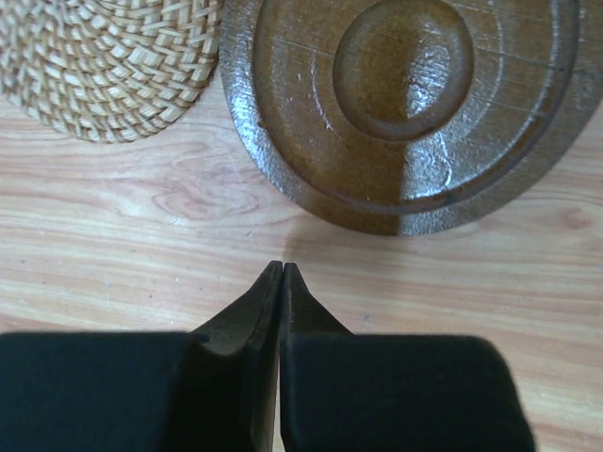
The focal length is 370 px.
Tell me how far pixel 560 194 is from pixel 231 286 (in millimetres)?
135

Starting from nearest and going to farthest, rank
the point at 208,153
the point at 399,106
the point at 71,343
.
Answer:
the point at 71,343 → the point at 399,106 → the point at 208,153

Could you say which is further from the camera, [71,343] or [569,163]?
[569,163]

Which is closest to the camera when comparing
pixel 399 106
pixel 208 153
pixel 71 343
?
pixel 71 343

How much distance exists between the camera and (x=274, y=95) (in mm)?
118

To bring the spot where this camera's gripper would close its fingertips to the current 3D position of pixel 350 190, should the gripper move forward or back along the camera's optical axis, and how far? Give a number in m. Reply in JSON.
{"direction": "back", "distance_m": 0.021}

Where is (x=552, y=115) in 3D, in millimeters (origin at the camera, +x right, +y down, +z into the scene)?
(73, -31, 104)

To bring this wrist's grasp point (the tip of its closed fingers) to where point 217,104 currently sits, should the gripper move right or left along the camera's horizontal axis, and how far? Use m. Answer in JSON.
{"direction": "left", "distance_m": 0.023}

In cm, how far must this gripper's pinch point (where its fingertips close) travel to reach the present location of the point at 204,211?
4.1

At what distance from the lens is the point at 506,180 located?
115mm

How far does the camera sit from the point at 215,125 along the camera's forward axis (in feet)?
0.442

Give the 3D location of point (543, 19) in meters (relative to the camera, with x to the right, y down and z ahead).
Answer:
(0.064, -0.053, 0.095)

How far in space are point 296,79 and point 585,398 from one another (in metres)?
0.185

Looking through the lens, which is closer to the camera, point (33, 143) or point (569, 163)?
point (569, 163)

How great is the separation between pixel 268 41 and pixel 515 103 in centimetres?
7.5

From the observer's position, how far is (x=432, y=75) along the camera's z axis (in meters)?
0.108

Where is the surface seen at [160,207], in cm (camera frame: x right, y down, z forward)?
(-5.9, -0.7, 15.6)

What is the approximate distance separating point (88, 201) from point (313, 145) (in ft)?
0.351

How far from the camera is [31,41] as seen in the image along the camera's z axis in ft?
0.418

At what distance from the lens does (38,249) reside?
0.182 meters

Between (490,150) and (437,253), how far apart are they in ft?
0.151

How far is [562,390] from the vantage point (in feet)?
0.535

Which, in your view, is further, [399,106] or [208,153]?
[208,153]

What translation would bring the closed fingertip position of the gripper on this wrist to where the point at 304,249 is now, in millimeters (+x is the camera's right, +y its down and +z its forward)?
(9, -9, 4)

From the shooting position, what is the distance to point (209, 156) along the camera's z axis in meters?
0.141

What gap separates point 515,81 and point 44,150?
0.177m

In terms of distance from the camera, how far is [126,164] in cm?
14.9
